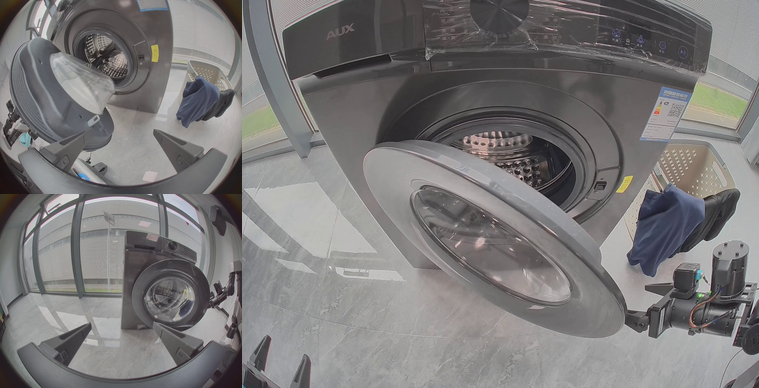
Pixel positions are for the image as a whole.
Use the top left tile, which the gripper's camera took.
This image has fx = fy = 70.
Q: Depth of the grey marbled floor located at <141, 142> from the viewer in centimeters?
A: 42.1 cm
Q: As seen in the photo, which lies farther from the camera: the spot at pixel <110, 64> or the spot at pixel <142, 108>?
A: the spot at pixel <110, 64>
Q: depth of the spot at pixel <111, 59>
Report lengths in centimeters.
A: 55.9 cm
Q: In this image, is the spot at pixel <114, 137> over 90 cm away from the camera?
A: no
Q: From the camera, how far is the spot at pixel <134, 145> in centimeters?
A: 42.0 cm
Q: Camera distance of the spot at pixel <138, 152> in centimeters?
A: 37.9 cm
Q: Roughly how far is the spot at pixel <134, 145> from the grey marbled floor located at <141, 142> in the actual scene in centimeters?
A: 6.1 cm
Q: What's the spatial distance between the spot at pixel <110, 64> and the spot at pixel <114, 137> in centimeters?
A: 66.7 cm
